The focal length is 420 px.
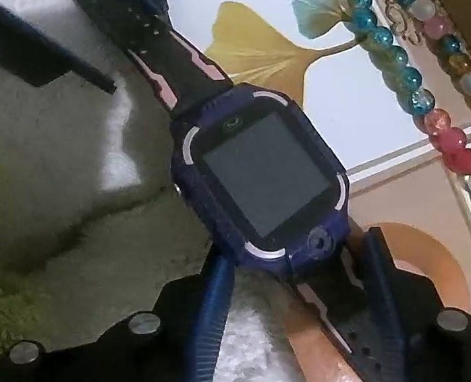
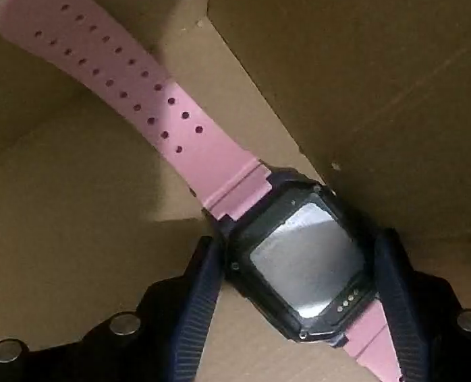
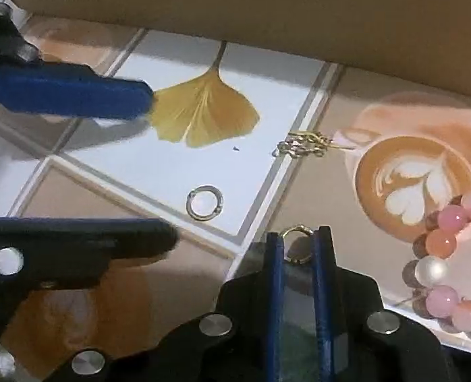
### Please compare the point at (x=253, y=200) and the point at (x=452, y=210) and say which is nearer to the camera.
point at (x=452, y=210)

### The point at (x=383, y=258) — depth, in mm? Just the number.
127

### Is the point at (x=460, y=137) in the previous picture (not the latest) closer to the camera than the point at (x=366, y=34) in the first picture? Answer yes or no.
yes

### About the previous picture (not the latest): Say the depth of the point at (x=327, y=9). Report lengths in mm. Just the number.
91

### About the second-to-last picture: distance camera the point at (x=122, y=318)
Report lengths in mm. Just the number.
92

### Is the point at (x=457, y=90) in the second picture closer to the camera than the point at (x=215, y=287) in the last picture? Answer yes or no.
yes

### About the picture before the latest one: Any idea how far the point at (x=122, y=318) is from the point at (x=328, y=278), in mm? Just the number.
67

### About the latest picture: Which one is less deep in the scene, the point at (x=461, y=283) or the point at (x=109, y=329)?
point at (x=461, y=283)

